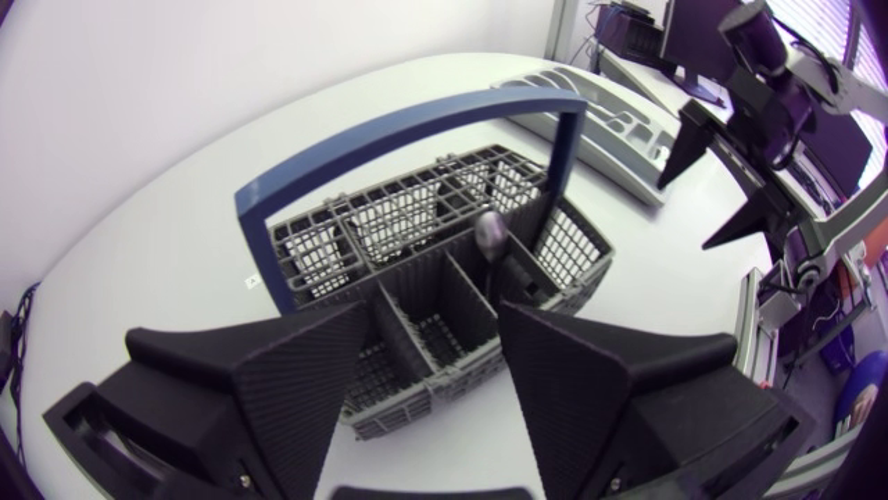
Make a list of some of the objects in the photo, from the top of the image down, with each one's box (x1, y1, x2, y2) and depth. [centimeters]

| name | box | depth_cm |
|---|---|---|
| gray dishwasher cutlery basket | [493, 67, 674, 207] | 45.7 |
| metal spoon | [475, 210, 508, 301] | 21.8 |

